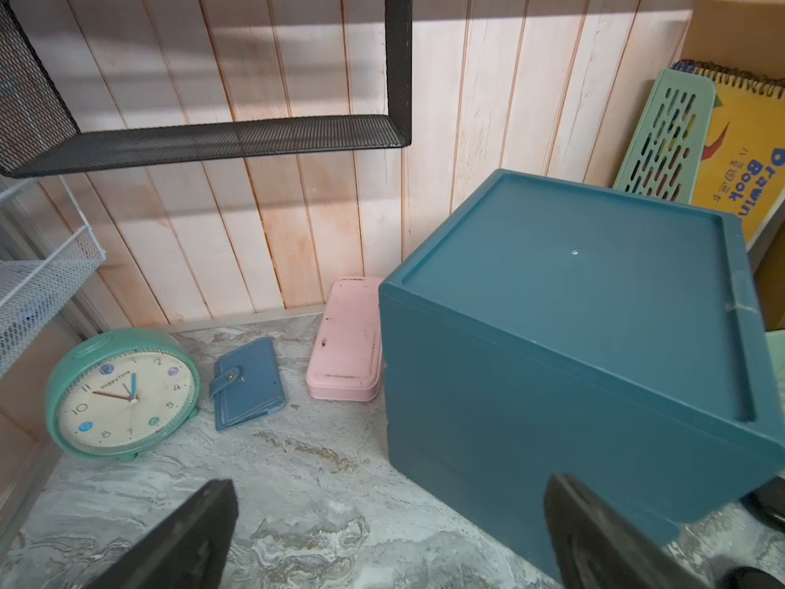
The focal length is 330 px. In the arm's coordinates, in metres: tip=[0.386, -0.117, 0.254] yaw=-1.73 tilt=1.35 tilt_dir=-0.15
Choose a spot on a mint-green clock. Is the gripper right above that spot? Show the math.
Mint-green clock: pixel (121, 389)
Spot straight below the gripper: below the image
Gap right in the image ≈ -0.271 m
Gap up in the image ≈ 0.158 m
Image right, in the arm's axes = (cos(yaw), sin(yaw)) = (cos(-1.73), sin(-1.73)) = (-0.159, -0.987)
Image up, in the arm's axes = (-sin(yaw), cos(yaw)) = (0.987, -0.159)
Move = gap right × image right + gap up × image up = -0.271 × (-0.159, -0.987) + 0.158 × (0.987, -0.159) = (0.199, 0.242) m
Goal = tip + move = (0.386, -0.117) + (0.199, 0.242) = (0.585, 0.125) m
Distance to move = √(0.199² + 0.242²) = 0.313 m
Lined up (within 0.02 m)? 0.313 ≥ 0.02, so no
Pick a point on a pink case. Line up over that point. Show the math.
Pink case: pixel (344, 371)
Spot straight below the gripper: below the image
Gap right in the image ≈ -0.062 m
Gap up in the image ≈ 0.212 m
Image right, in the arm's axes = (cos(yaw), sin(yaw)) = (cos(-1.73), sin(-1.73)) = (-0.159, -0.987)
Image up, in the arm's axes = (-sin(yaw), cos(yaw)) = (0.987, -0.159)
Move = gap right × image right + gap up × image up = -0.062 × (-0.159, -0.987) + 0.212 × (0.987, -0.159) = (0.219, 0.027) m
Goal = tip + move = (0.386, -0.117) + (0.219, 0.027) = (0.605, -0.090) m
Distance to move = √(0.219² + 0.027²) = 0.221 m
Already lined up (within 0.02 m)? 0.221 ≥ 0.02, so no
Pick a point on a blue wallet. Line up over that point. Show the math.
Blue wallet: pixel (246, 391)
Spot straight below the gripper: below the image
Gap right in the image ≈ -0.180 m
Gap up in the image ≈ 0.199 m
Image right, in the arm's axes = (cos(yaw), sin(yaw)) = (cos(-1.73), sin(-1.73)) = (-0.159, -0.987)
Image up, in the arm's axes = (-sin(yaw), cos(yaw)) = (0.987, -0.159)
Move = gap right × image right + gap up × image up = -0.180 × (-0.159, -0.987) + 0.199 × (0.987, -0.159) = (0.225, 0.146) m
Goal = tip + move = (0.386, -0.117) + (0.225, 0.146) = (0.611, 0.029) m
Distance to move = √(0.225² + 0.146²) = 0.268 m
Already lined up (within 0.02 m)? 0.268 ≥ 0.02, so no
